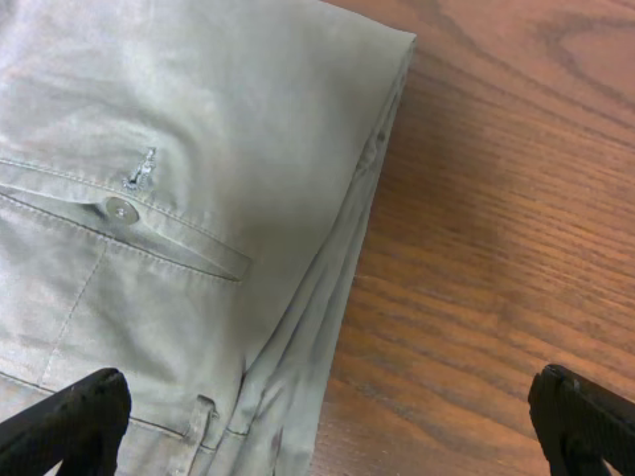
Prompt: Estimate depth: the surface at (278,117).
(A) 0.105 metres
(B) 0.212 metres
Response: (B) 0.212 metres

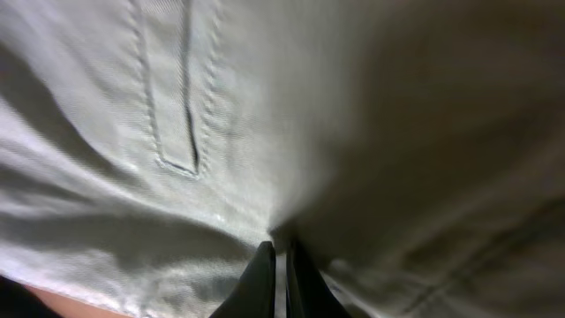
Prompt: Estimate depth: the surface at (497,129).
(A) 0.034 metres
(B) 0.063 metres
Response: (B) 0.063 metres

